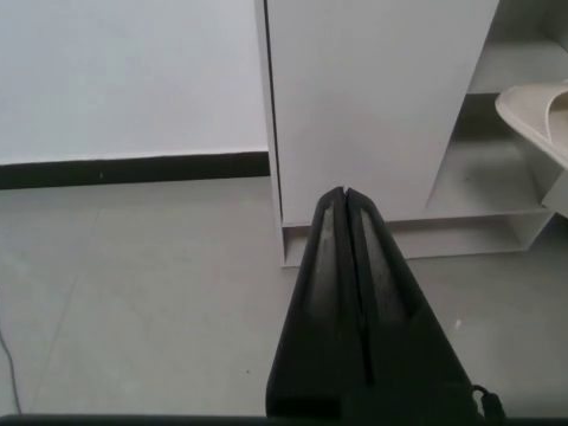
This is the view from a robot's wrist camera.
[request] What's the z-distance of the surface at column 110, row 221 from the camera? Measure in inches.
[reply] Approx. 35.6 in.
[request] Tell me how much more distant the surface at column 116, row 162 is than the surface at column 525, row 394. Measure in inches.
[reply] Approx. 10.3 in.
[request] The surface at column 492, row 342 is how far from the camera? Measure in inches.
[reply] Approx. 28.2 in.
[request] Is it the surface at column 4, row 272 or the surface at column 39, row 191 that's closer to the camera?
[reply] The surface at column 4, row 272.
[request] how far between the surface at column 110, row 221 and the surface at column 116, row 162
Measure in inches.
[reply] Approx. 5.4 in.
